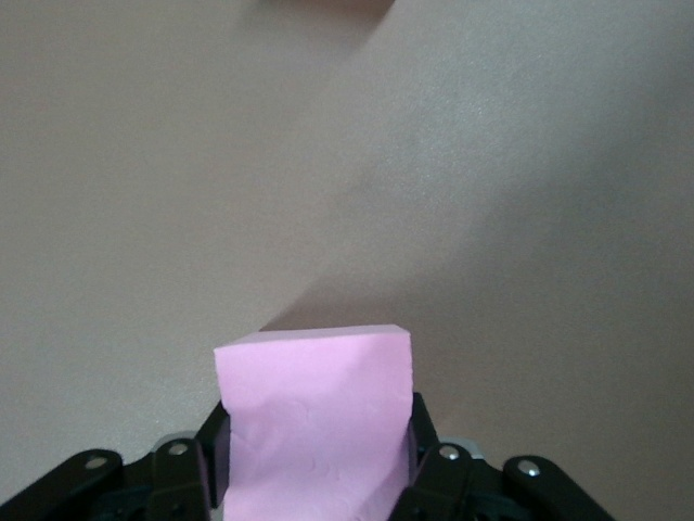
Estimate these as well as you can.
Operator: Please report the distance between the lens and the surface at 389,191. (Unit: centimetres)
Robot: The surface at 389,191 sits about 20.0 centimetres away.
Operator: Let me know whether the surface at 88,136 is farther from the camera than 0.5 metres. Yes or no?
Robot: no
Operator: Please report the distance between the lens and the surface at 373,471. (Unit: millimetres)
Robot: Estimated at 124 millimetres.
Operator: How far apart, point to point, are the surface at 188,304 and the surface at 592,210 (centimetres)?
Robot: They're about 19.6 centimetres apart.
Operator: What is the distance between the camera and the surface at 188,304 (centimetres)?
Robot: Depth: 19.5 centimetres.
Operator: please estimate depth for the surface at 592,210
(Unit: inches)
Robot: That's 7.8 inches.
